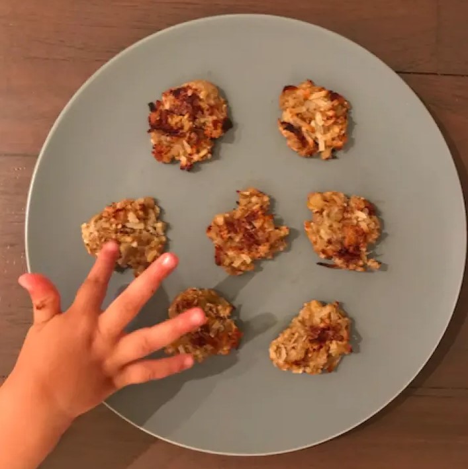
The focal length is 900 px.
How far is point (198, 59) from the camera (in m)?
0.51
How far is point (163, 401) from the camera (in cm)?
50.8
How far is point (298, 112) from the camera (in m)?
0.50
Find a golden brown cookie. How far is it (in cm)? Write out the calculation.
Position in the image: (187, 123)
Edge pixels: (161, 161), (214, 85)
Apparent size = √((214 - 161)² + (161 - 85)²) = 93 px
Physical size ≈ 5.2 cm
Depth = focal length × physical size / apparent size = 900 × 5.2 / 93 = 50.3 cm
